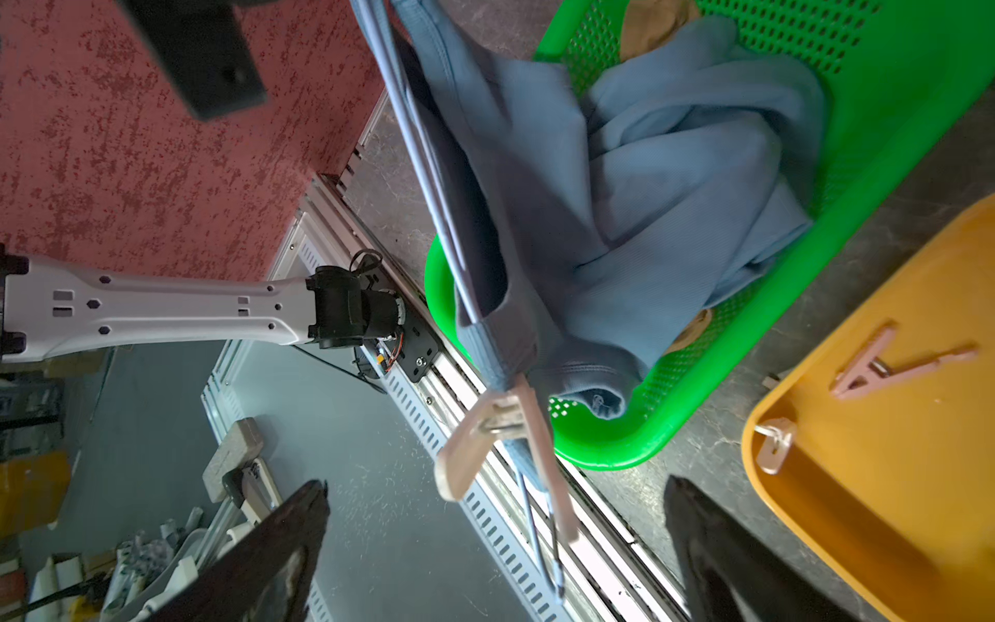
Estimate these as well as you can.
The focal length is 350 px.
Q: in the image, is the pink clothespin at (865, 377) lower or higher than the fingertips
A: higher
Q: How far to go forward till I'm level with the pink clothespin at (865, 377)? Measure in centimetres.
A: 14.7
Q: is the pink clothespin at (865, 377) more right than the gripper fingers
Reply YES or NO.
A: YES
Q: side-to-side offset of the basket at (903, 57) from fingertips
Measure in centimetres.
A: 26.1 to the right
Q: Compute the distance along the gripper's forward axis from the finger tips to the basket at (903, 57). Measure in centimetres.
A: 20.4
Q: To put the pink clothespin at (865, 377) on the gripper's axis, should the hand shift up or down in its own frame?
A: down
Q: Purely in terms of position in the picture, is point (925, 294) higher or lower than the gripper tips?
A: higher
